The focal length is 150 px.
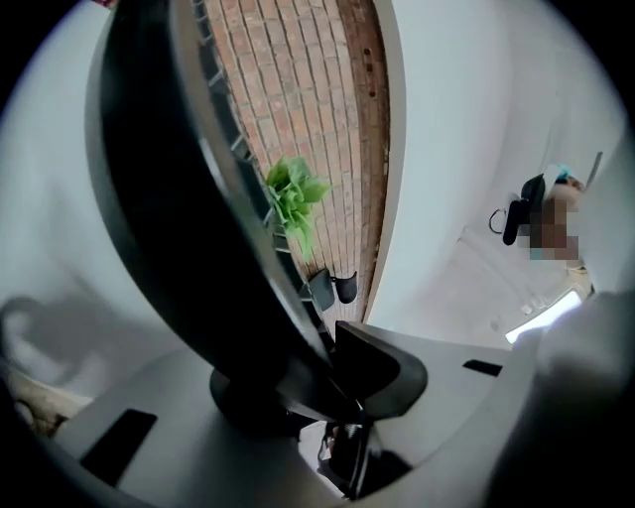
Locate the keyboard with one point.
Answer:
[169,197]

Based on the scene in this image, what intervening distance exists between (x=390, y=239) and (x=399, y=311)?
93.80 inches

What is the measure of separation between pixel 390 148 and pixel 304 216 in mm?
638

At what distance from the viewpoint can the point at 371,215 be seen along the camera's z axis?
34.24 inches

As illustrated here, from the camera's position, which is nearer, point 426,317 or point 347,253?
point 347,253

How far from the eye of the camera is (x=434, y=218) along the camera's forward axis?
3.011 feet

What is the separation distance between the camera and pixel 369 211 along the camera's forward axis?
84.0cm

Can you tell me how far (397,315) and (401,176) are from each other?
2.85 meters

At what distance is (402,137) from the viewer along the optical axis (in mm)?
475

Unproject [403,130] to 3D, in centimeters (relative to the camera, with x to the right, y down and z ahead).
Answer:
(35.6, -48.8, 45.1)

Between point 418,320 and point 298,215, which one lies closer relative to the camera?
point 298,215

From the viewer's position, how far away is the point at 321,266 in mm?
1014

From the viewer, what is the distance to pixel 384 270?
3.671 ft

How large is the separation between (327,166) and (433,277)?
97.10 inches

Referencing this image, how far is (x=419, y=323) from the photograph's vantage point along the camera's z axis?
2357 mm

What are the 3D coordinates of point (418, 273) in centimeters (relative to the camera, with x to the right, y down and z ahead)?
(120.9, 25.0, 154.1)

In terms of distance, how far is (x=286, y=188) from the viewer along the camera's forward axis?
21.4 centimetres

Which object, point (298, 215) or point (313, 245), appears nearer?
point (298, 215)
